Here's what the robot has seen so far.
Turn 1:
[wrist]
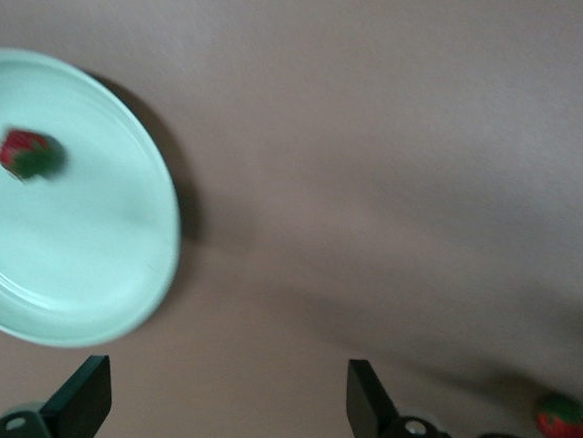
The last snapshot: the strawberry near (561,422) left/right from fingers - 21.9 centimetres to the right
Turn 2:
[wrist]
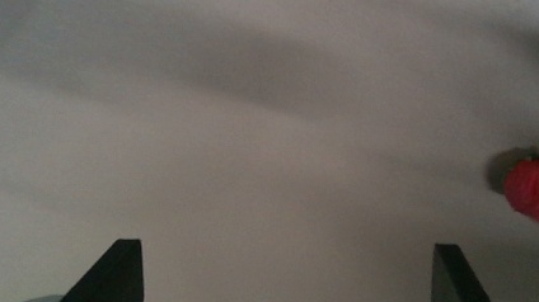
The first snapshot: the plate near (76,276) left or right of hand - left
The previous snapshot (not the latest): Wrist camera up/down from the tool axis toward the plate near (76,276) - up
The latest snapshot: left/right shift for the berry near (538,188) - 12.0 centimetres to the right
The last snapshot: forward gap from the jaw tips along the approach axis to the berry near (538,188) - 8.2 centimetres
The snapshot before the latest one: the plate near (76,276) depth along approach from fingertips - 13.5 centimetres
